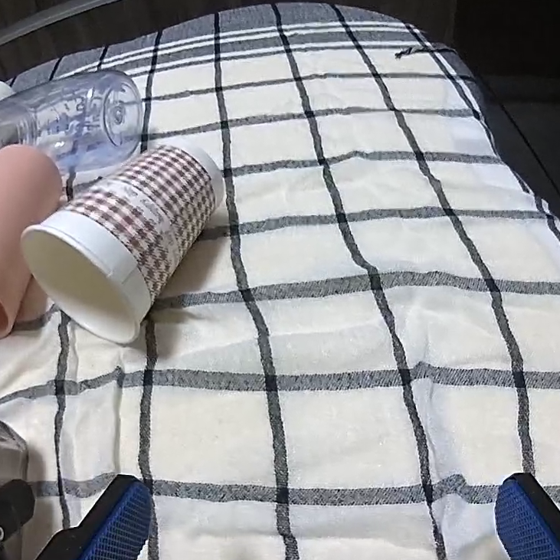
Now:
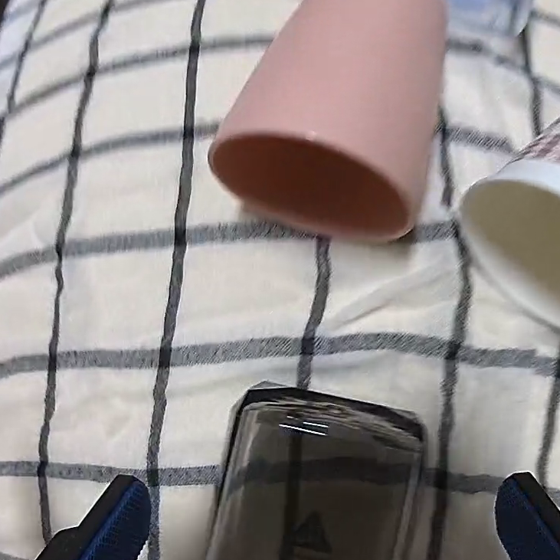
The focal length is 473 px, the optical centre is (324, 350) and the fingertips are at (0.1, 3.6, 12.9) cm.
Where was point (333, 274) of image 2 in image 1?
out of view
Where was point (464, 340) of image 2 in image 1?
[66, 377]
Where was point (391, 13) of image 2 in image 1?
out of view
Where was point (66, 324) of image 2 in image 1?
out of view
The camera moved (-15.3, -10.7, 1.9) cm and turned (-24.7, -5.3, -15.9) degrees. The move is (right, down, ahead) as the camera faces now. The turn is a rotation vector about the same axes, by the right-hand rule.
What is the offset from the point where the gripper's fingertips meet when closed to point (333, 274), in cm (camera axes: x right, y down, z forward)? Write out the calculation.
Match in image 1: out of view, so can't triangulate
Depth ≈ 19.2 cm
Right of the camera = (x − centre x) × depth / focal length = (333 − 324) × 19.2 / 473 = 0.4 cm
Down from the camera = (y − centre y) × depth / focal length = (274 − 350) × 19.2 / 473 = -3.1 cm
Offset = (right, down, depth) − fingertips = (0.4, -3.1, 19.2) − (0.1, 3.6, 12.9) = (0.3, -6.7, 6.3) cm
If I closed now, would that point be between the fingertips? no
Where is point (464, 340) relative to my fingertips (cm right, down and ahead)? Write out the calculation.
Match in image 1: (66, 377)
Lens distortion: too large to triangulate
Depth ≈ 18.7 cm
Right of the camera ≈ 5.7 cm
Down from the camera ≈ -0.4 cm
Offset = (right, down, depth) − fingertips = (5.7, -0.4, 18.7) − (0.1, 3.6, 12.9) = (5.6, -4.0, 5.8) cm
If I closed now, would that point be between the fingertips? no
